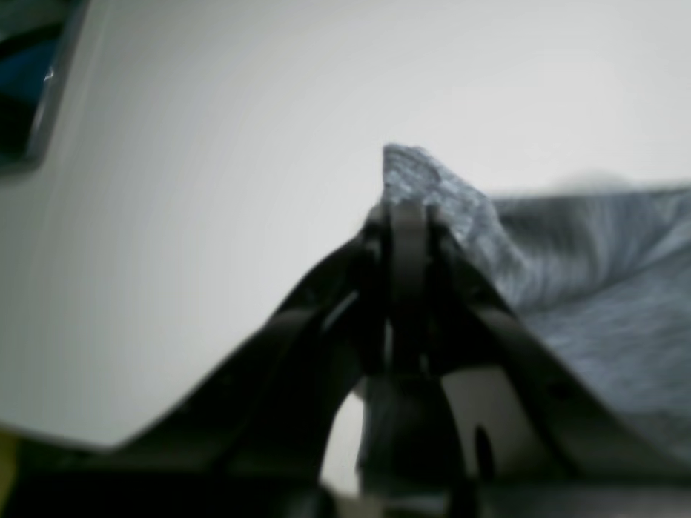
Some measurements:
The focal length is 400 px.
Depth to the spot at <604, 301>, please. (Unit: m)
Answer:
Estimated at 0.197 m.
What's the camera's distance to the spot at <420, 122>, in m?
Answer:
Estimated at 0.277 m.
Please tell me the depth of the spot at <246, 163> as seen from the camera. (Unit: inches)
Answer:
Maybe 13.3 in.
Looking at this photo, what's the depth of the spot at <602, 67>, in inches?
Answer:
The spot at <602, 67> sits about 9.1 in away.
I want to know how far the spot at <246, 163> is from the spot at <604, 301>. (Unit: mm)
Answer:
Somewhere around 275 mm.
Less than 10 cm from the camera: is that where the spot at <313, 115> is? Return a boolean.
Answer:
false
